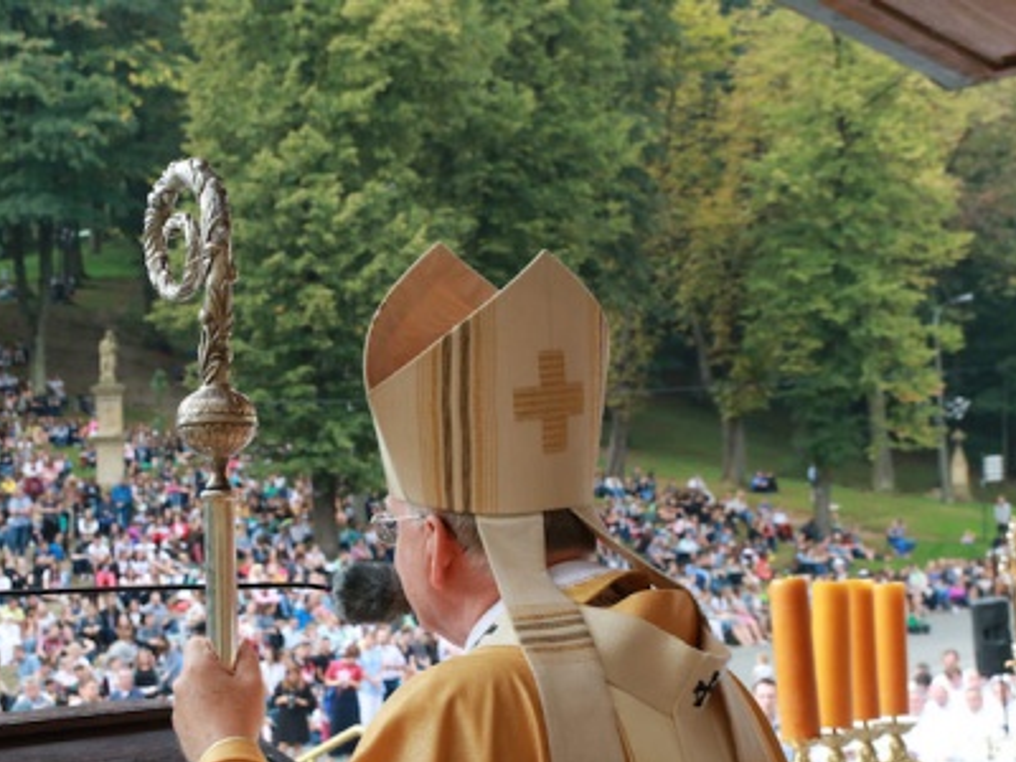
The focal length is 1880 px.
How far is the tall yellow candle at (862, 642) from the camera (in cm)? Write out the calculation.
Edge pixels: (859, 579), (866, 721)
Actual size across the line of sight: about 19.7 cm
Size in pixels = sqrt((866 - 859)^2 + (721 - 579)^2) = 142 px
Distance from the camera = focal length * actual size / size in pixels = 1880 * 19.7 / 142 = 260.8 cm
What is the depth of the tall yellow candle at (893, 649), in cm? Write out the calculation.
Edge pixels: (889, 581), (894, 719)
Actual size across the line of sight: about 19.3 cm
Size in pixels = sqrt((894 - 889)^2 + (719 - 581)^2) = 138 px
Distance from the camera = focal length * actual size / size in pixels = 1880 * 19.3 / 138 = 262.9 cm
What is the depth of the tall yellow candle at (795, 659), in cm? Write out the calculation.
Edge pixels: (787, 577), (800, 743)
Actual size across the line of sight: about 22.4 cm
Size in pixels = sqrt((800 - 787)^2 + (743 - 577)^2) = 167 px
Distance from the camera = focal length * actual size / size in pixels = 1880 * 22.4 / 167 = 252.2 cm
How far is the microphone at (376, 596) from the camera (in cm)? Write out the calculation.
Edge pixels: (332, 592), (403, 592)
Actual size across the line of sight: about 5.6 cm
Size in pixels = 403 - 332 = 71 px
Distance from the camera = focal length * actual size / size in pixels = 1880 * 5.6 / 71 = 148.3 cm
